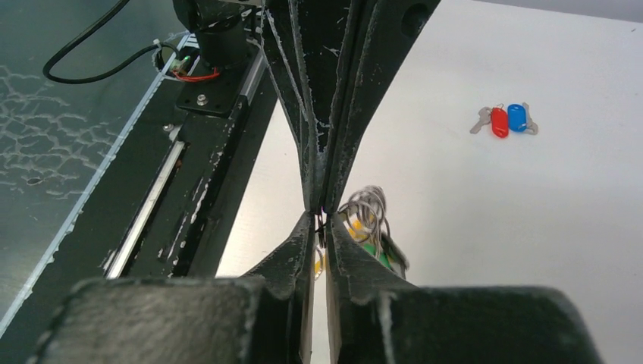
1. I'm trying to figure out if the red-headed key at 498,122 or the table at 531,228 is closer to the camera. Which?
table
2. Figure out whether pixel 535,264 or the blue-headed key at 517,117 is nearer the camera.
pixel 535,264
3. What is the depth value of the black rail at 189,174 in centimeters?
36.4
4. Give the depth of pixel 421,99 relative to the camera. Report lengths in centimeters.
43.2
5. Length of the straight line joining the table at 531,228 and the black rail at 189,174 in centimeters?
37.6
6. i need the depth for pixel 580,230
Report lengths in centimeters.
34.5
